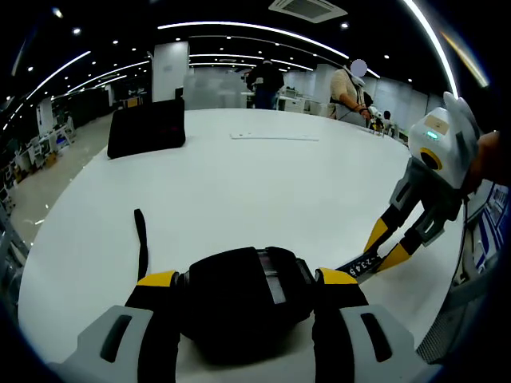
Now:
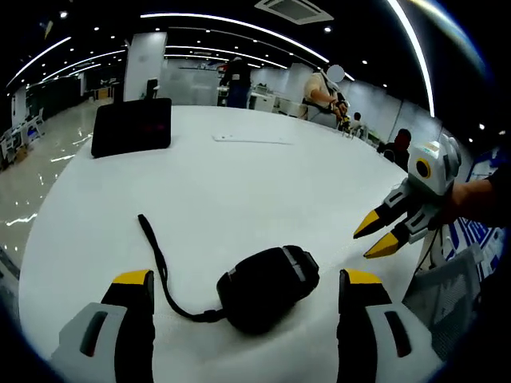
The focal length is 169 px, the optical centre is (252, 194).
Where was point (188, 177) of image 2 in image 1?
[195, 174]
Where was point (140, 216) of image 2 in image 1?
[136, 211]
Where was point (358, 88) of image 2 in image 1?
[385, 86]
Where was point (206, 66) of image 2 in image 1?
[233, 73]
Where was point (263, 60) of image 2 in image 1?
[288, 63]
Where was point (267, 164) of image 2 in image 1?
[285, 160]
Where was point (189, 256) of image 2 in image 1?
[176, 254]
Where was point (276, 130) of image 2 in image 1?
[301, 128]
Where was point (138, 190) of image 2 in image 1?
[144, 187]
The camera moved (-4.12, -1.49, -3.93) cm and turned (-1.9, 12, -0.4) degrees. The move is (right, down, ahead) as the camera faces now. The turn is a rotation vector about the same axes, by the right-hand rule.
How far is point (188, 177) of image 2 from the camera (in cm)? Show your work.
Same point in image 1: (195, 174)
Lens distortion: small
With the camera's turn undone = (195, 174) rotated by (1.9, -12, 0.4) degrees = (152, 165)
Parallax in x = 152 - 188 = -36 px
Pixels from centre = 152 - 252 = -100 px
Depth = (focal length * move right - pixels from centre * move ahead) / parallax = (169 * (-4.12) - (-100) * (-3.93)) / (-36) = (-696.28 - 393) / (-36) = -1089.28 / (-36) = 30.3 cm
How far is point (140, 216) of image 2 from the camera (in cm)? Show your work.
Same point in image 1: (136, 211)
Lens distortion: too large to triangulate
Estimated depth ~ 20.2 cm
